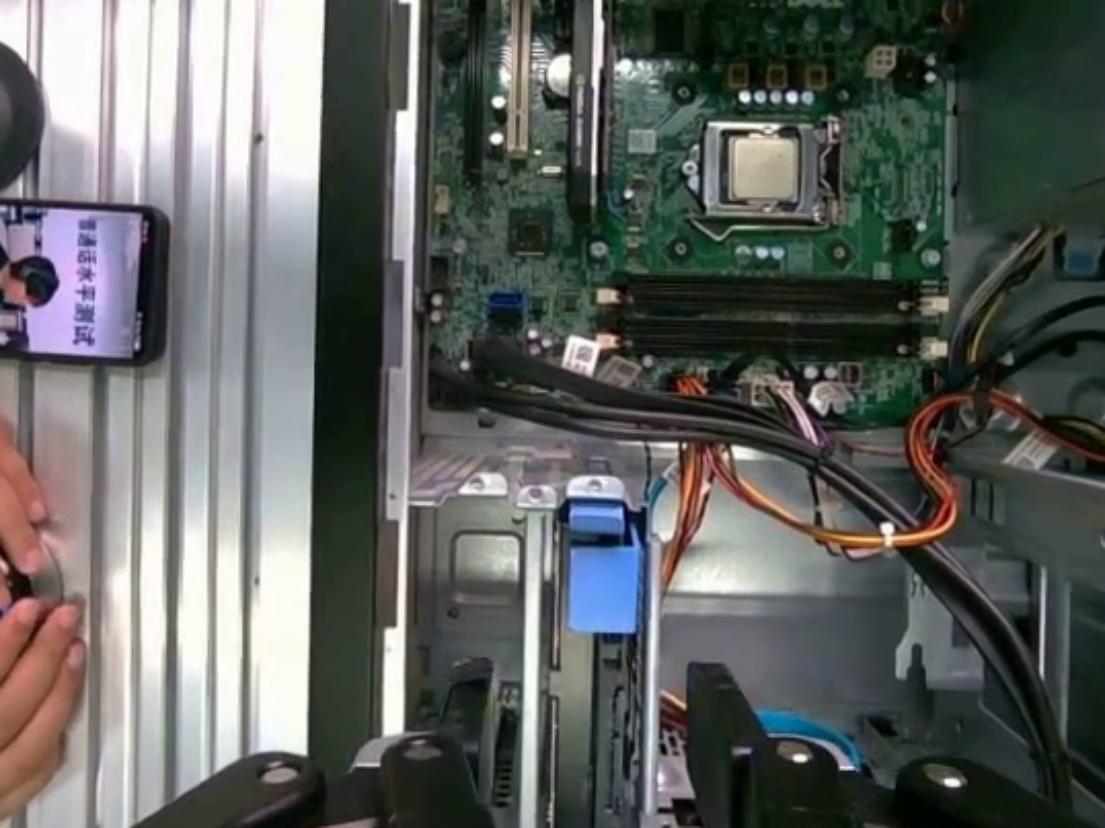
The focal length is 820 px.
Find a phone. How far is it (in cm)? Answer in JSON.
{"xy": [35, 280], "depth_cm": 40.0}
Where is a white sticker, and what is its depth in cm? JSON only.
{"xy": [582, 352], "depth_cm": 31.8}
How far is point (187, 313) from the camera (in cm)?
41.1
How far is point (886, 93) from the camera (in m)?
0.383
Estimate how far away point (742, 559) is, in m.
0.399
